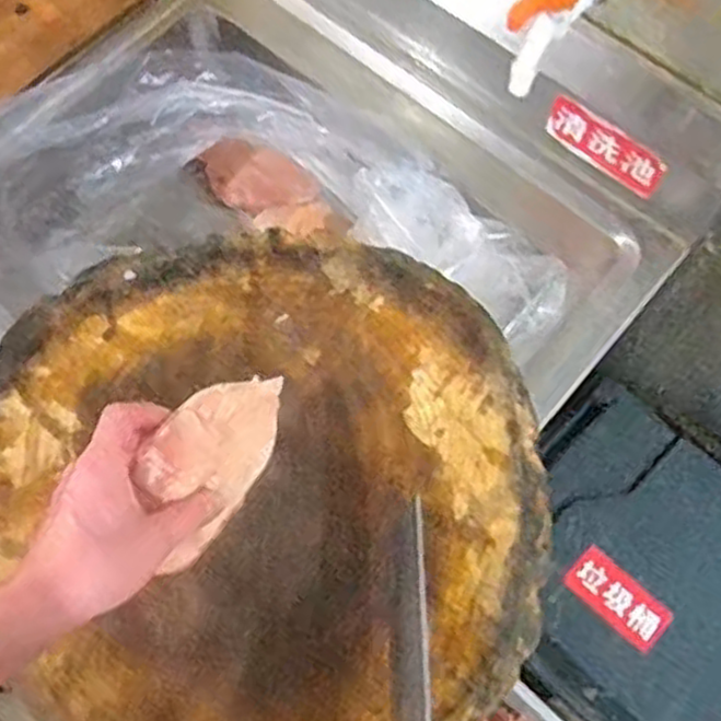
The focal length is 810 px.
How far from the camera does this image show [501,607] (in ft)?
1.859

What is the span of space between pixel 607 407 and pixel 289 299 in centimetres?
54.2

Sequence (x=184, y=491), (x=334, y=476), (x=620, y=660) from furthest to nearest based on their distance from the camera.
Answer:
1. (x=620, y=660)
2. (x=334, y=476)
3. (x=184, y=491)

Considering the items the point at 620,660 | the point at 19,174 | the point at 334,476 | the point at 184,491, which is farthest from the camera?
the point at 620,660

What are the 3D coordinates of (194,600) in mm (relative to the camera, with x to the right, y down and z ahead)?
(-117, 169, 561)

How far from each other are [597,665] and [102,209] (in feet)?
2.602

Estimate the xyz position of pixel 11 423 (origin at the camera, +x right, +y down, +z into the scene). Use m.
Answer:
(-0.264, 0.048, 0.599)

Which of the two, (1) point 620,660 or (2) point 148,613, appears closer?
(2) point 148,613

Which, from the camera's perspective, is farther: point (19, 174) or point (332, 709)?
point (19, 174)

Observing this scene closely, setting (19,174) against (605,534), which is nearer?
(19,174)

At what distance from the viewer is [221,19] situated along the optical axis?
33.81 inches

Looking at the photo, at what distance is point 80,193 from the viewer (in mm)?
890

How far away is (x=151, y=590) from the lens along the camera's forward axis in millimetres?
560

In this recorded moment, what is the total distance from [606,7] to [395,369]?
335 mm

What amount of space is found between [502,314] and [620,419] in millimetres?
379

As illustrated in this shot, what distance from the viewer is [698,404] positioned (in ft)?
3.270

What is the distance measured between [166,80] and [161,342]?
36.5 cm

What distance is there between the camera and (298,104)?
81.0 cm

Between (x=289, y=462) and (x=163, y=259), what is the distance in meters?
0.200

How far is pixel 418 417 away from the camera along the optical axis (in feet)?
2.009

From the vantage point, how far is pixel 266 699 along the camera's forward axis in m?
0.540

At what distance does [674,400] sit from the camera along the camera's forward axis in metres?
1.005

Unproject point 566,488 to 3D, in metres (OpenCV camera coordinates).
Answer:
(0.261, 0.163, 1.035)
